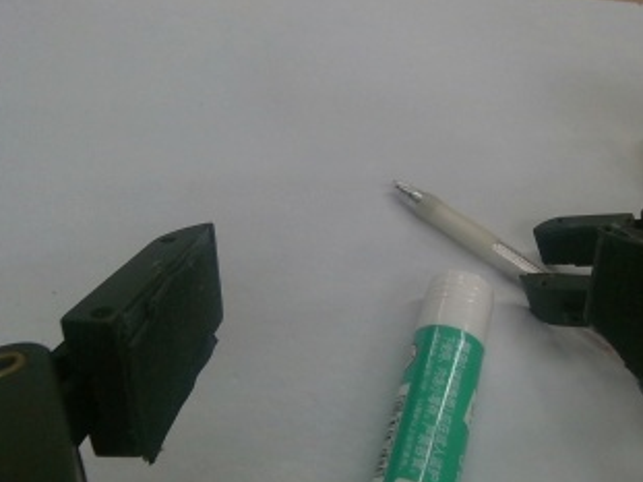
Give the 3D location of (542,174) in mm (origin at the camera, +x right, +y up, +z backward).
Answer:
(124, 37, -242)

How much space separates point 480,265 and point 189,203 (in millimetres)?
128

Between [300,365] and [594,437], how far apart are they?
0.115 metres

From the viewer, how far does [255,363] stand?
6.12 inches

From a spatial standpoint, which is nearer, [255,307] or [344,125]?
[255,307]

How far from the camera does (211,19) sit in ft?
0.847

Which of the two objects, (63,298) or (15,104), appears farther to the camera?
(15,104)

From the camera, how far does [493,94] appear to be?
0.276m

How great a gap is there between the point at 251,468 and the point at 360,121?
0.558ft

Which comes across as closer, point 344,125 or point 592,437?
point 592,437

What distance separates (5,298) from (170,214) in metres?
0.060

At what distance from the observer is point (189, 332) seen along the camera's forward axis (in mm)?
84

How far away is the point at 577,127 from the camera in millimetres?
276

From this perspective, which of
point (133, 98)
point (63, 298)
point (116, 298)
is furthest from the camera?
point (133, 98)

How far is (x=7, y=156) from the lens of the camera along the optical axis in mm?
183

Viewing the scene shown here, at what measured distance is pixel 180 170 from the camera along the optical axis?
0.639ft

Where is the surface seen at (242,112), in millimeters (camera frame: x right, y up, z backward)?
(-38, 62, -221)

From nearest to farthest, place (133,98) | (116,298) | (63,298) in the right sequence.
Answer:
(116,298) → (63,298) → (133,98)

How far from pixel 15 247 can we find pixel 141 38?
0.131 meters

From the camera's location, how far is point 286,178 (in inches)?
8.00

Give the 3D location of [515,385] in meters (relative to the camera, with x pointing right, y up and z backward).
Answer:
(0.075, -0.056, -0.168)

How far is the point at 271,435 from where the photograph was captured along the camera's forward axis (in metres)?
0.144

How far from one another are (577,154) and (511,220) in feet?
0.280
